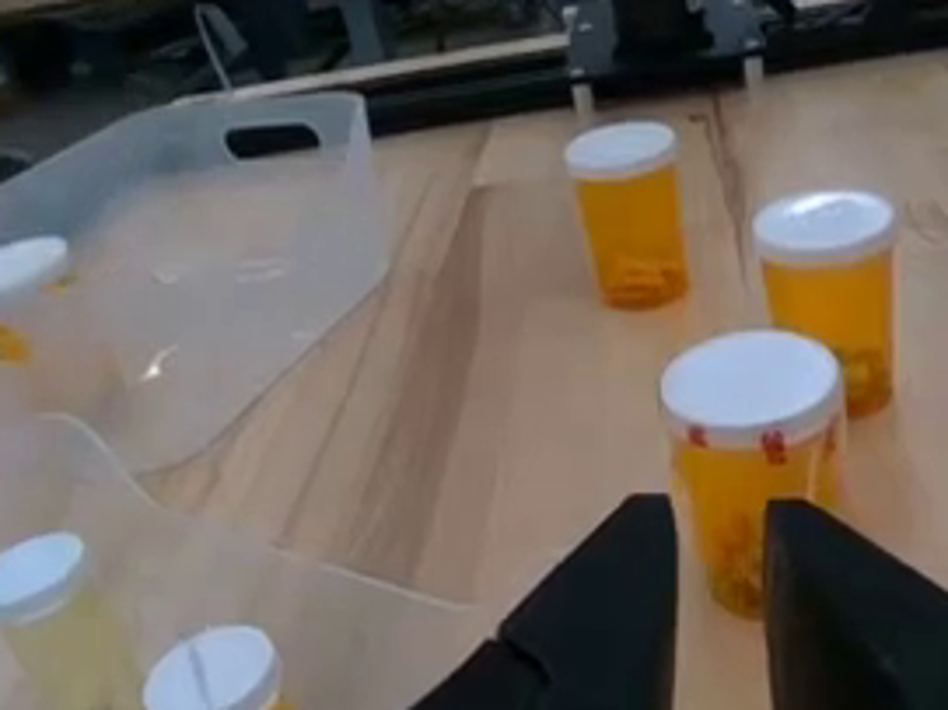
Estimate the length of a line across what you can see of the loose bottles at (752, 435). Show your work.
Physical size: about 7.8 cm
Endpoints: (752, 330), (752, 617)
Apparent size = 617 - 330 = 287 px
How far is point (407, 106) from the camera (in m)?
0.737
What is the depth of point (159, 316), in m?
0.436
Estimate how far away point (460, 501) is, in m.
0.376
